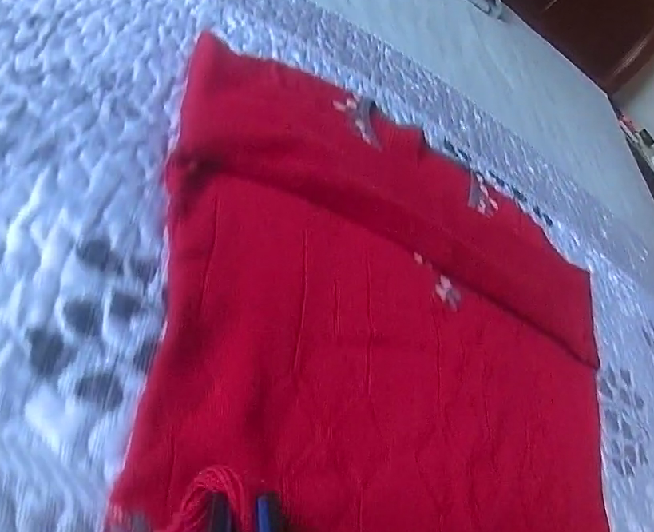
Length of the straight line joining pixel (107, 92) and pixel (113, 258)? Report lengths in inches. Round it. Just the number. 6
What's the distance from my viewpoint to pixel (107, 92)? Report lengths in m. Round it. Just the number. 0.31
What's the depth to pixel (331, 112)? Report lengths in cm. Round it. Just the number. 45
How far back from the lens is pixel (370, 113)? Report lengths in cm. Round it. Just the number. 49
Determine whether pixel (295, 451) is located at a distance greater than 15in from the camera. No
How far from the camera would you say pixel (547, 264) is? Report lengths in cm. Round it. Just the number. 52
